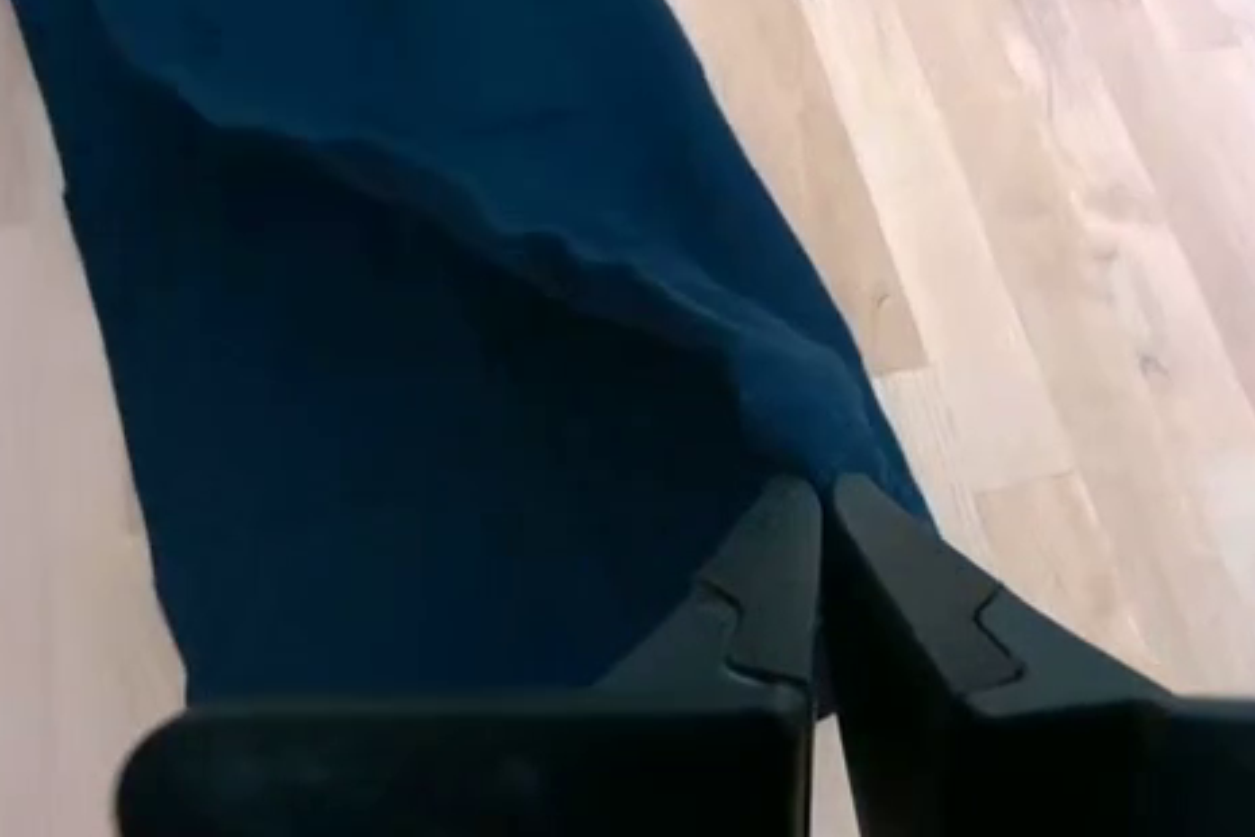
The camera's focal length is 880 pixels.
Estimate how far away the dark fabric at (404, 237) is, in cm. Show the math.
Real span ≈ 21.1 cm
Opposite edges: (101, 321), (734, 148)
Span in pixels = √((734 − 101)² + (321 − 148)²) = 656 px
Distance from the camera = focal length × real span / span in pixels = 880 × 21.1 / 656 = 28.3 cm
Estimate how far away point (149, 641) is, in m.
0.235
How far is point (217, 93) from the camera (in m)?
0.287
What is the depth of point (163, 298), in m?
0.267
